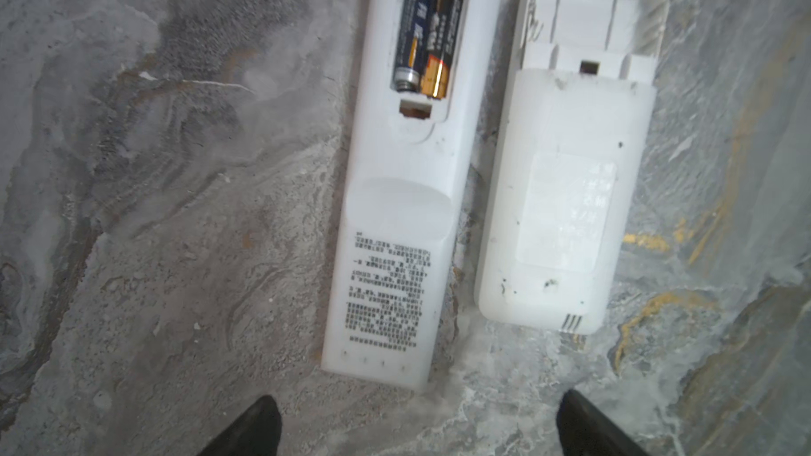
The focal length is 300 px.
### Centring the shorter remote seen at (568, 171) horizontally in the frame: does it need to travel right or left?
left

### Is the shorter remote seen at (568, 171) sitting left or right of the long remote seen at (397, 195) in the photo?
right

